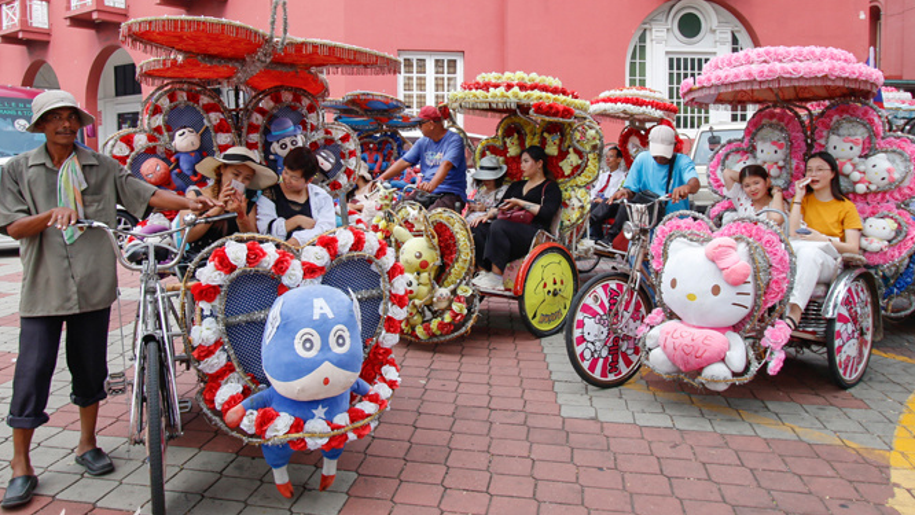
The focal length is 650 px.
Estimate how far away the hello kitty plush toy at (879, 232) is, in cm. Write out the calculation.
Opposite edges: (862, 233), (896, 233)
Real size ≈ 27.3 cm
Apparent size = 896 − 862 = 34 px
Distance from the camera = focal length × real size ÷ apparent size = 650 × 27.3 ÷ 34 = 521.9 cm
